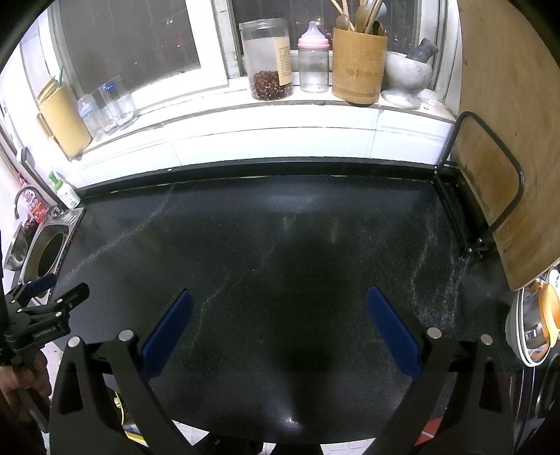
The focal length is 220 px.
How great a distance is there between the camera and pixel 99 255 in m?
0.398

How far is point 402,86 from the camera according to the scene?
287 mm

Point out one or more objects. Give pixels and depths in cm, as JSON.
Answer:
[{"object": "bamboo utensil holder", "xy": [359, 67], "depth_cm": 26.2}]

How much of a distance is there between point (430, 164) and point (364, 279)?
0.339 meters

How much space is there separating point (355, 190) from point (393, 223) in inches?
4.24

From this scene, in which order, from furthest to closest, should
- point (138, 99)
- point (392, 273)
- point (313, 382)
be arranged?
point (138, 99)
point (392, 273)
point (313, 382)

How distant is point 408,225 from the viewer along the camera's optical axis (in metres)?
0.373

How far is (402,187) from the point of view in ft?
1.409

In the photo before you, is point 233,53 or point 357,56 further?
point 233,53

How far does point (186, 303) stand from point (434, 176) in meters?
0.546

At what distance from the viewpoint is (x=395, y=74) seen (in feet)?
0.878

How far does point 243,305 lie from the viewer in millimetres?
320

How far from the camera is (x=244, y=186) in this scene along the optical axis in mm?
466

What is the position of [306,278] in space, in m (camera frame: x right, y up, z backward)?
(0.040, -0.078, -0.337)

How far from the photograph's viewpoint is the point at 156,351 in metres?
0.065

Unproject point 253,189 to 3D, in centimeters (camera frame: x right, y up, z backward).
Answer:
(-6.0, 8.6, -45.7)

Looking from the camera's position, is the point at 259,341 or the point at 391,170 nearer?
the point at 259,341

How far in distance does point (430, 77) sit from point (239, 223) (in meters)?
0.481
